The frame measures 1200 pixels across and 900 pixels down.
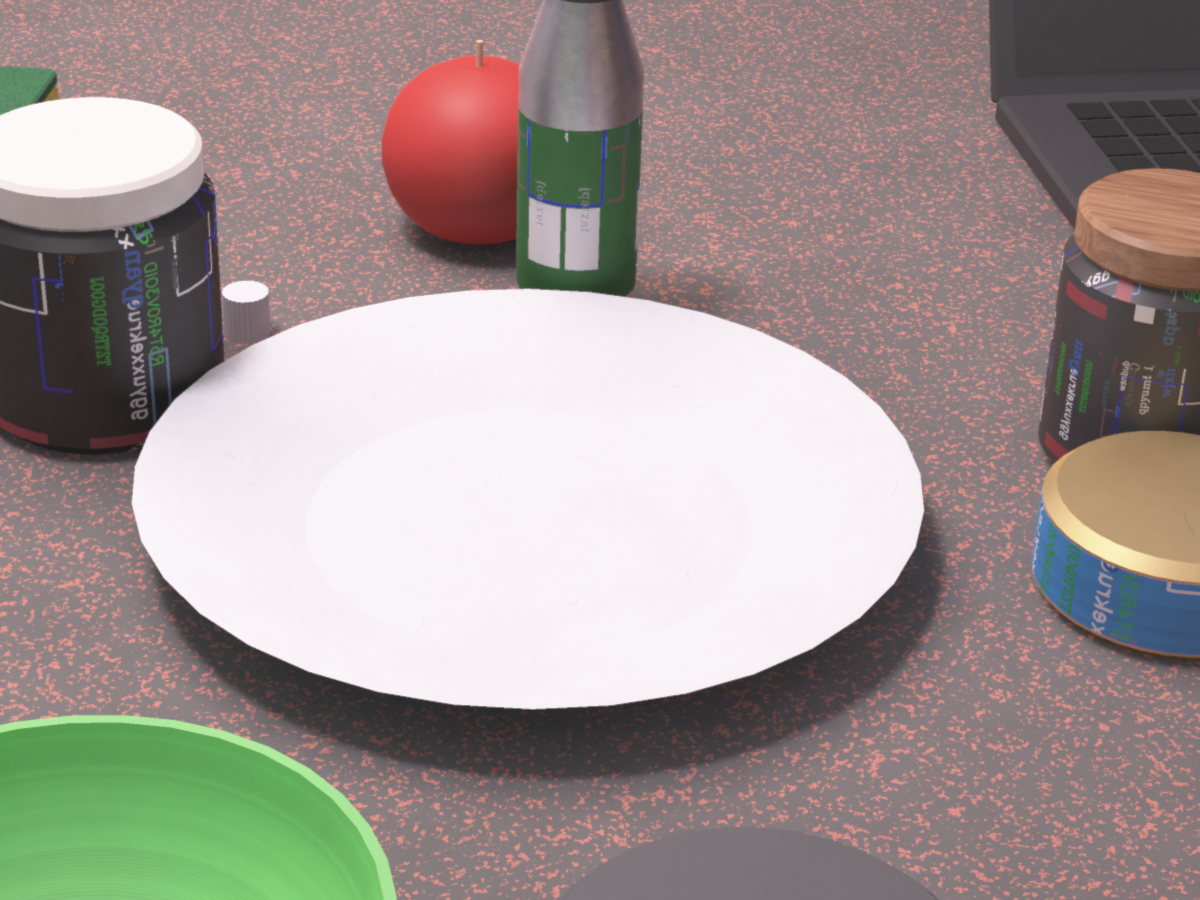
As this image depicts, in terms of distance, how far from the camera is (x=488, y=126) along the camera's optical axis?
36.51 inches

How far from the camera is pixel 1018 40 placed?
1083 mm

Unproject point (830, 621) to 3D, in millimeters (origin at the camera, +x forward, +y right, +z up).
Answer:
(720, 67, -50)

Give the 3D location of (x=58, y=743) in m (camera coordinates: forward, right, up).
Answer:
(0.627, -0.137, -0.074)

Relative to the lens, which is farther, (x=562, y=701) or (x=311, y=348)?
(x=311, y=348)

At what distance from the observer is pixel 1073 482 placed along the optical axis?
0.766 metres

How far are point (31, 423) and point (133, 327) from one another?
0.052m

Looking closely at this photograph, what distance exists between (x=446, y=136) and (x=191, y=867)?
37.8cm

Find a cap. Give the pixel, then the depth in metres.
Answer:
(246,312), 0.892 metres

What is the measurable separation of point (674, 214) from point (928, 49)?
0.223 meters

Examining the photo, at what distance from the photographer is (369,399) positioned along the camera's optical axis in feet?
2.784

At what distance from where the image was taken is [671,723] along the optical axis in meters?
0.713

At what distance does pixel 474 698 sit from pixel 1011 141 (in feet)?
1.589

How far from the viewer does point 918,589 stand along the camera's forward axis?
0.775 m

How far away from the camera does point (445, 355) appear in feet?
2.849

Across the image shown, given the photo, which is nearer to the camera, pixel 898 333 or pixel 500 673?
pixel 500 673

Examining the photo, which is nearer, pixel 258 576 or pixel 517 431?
pixel 258 576

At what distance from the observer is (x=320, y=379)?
0.848 metres
